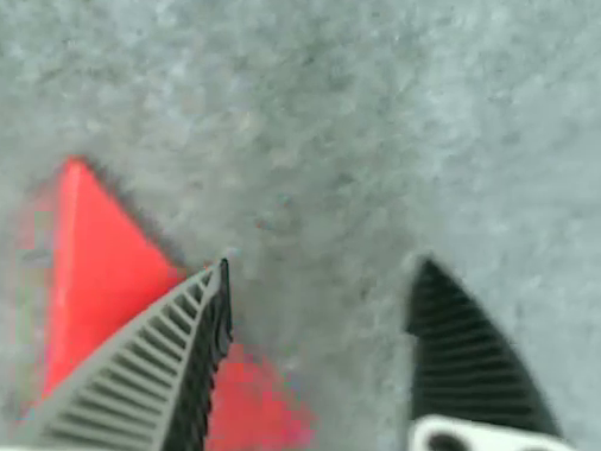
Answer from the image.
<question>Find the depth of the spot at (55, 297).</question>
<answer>I'd estimate 11.1 cm.</answer>
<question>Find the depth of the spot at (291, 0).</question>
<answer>I'd estimate 11.9 cm.</answer>
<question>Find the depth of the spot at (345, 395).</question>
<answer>I'd estimate 15.8 cm.</answer>
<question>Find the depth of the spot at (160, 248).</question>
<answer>I'd estimate 11.9 cm.</answer>
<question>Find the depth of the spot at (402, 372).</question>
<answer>I'd estimate 16.6 cm.</answer>
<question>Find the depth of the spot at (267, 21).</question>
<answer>I'd estimate 11.8 cm.</answer>
